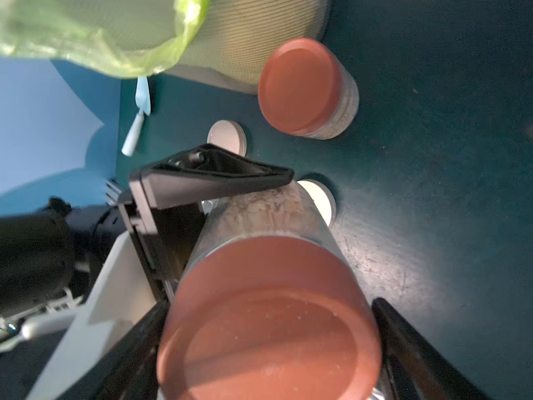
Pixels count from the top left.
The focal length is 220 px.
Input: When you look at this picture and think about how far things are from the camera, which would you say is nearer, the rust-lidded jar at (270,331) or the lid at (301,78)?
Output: The rust-lidded jar.
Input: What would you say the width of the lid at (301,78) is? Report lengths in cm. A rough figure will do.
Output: ~8 centimeters.
